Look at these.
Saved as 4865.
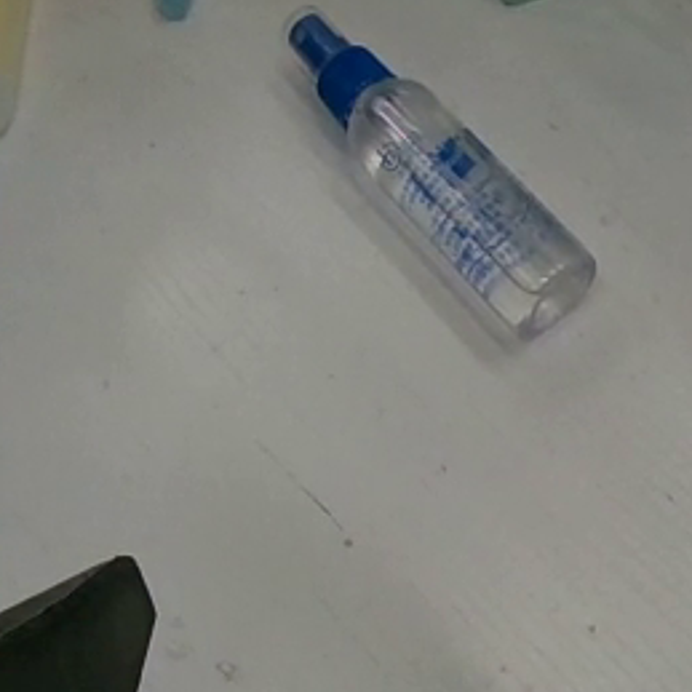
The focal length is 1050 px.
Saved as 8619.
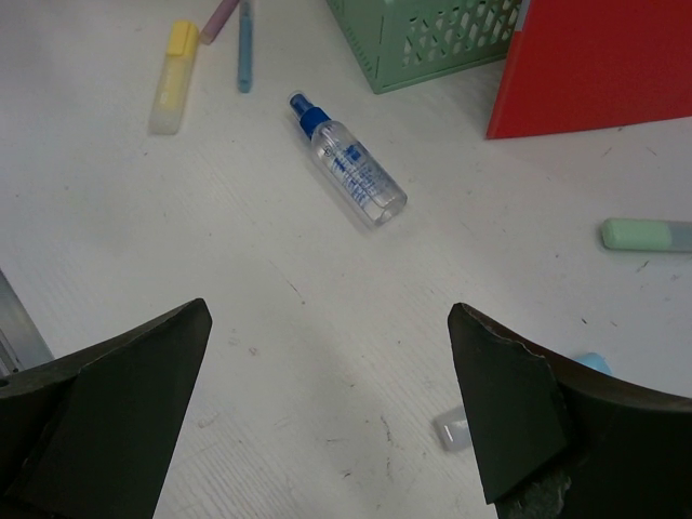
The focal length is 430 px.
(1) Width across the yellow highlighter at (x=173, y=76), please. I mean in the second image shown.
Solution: 0.9in
